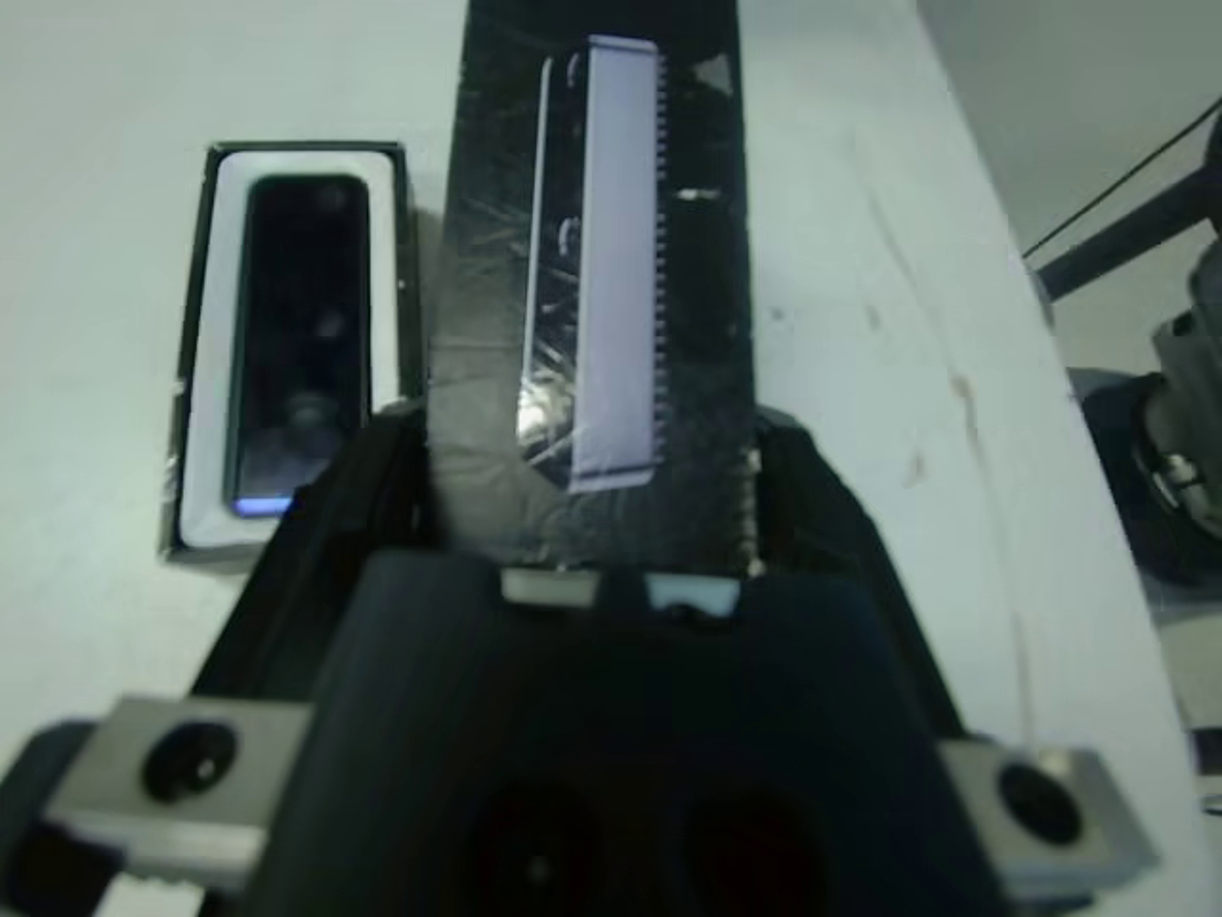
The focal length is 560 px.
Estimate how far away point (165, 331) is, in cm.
15.4
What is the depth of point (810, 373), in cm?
18.6
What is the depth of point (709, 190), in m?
0.103
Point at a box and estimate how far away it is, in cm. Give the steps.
Pixel: (592, 396)
Opposite edges: (440, 287), (747, 287)
Apparent size = 747 - 440 = 307 px
Actual size ~ 5.4 cm
Depth = focal length * actual size / apparent size = 560 * 5.4 / 307 = 9.9 cm
